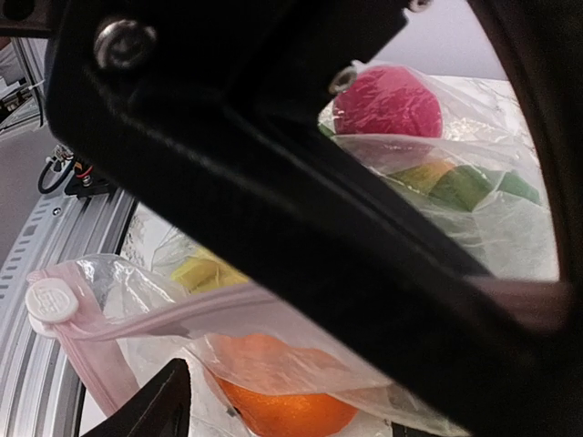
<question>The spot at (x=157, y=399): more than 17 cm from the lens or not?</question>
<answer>No.</answer>
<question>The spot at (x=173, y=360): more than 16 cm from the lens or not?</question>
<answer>No.</answer>
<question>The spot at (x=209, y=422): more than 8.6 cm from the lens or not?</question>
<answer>Yes.</answer>
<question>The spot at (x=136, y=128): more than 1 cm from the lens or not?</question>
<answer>Yes.</answer>
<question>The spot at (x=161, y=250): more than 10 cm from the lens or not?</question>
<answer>Yes.</answer>
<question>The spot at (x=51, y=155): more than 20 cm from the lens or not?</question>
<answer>Yes.</answer>
